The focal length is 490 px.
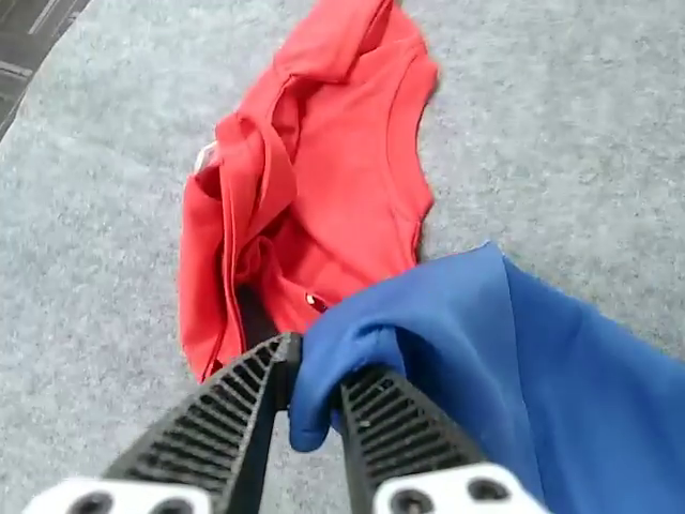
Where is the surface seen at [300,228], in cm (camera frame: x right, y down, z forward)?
(-2.0, -1.6, 32.7)

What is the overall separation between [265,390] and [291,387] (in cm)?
1.2

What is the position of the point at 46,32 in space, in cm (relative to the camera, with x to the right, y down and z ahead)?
(-84.9, -65.7, 145.6)

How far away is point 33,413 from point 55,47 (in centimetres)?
30.6

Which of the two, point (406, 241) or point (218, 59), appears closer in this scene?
point (406, 241)

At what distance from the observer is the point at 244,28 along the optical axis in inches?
15.48

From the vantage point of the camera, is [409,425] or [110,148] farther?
[110,148]

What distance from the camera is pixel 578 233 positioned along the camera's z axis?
292 mm

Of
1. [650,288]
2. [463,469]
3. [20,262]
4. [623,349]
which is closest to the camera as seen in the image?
[463,469]

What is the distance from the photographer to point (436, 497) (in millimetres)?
72

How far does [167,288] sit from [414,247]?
6.64 inches

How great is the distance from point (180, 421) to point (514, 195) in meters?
0.267

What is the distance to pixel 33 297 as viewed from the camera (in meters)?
0.353

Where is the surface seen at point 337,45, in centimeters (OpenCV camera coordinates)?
(0.5, -15.3, 36.0)

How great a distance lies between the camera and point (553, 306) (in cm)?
24.4

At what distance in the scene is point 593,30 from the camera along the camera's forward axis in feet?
1.083

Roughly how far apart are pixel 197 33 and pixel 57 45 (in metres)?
0.132

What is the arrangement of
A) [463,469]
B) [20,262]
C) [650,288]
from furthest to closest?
1. [20,262]
2. [650,288]
3. [463,469]

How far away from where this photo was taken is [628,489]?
0.719 ft

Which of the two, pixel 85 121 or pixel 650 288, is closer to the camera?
pixel 650 288

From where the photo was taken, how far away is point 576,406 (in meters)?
0.237

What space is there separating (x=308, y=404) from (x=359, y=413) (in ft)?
0.062

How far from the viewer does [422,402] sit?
3.83 inches
